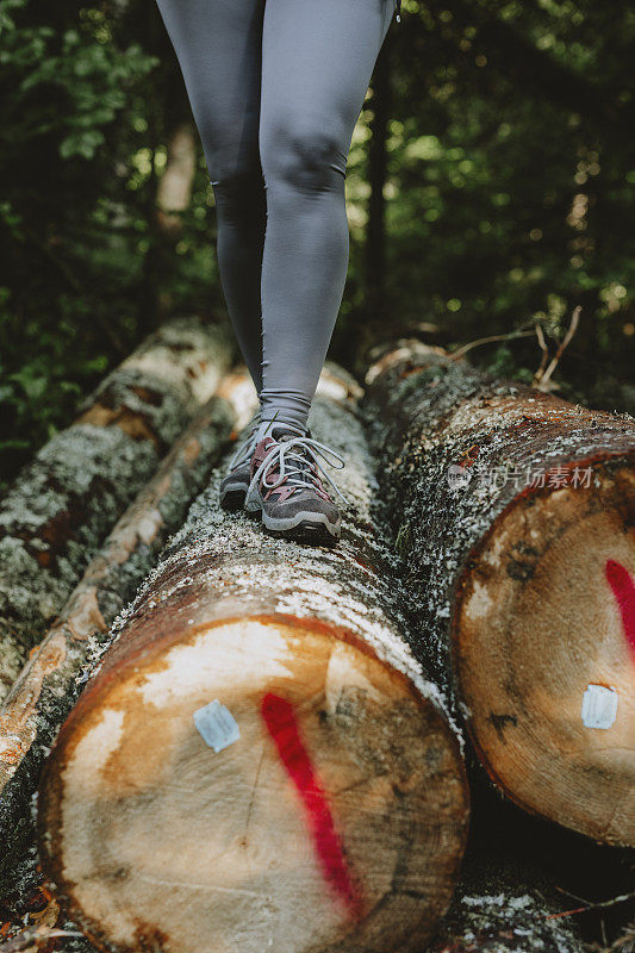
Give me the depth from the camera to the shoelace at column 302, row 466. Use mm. 931 millimeters from the camera.
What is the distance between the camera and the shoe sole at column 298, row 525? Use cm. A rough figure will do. It's about 86 centimeters away.
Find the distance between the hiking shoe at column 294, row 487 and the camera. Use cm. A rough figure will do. Around 88 centimeters.
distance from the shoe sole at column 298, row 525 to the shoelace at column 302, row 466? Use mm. 97 millimeters
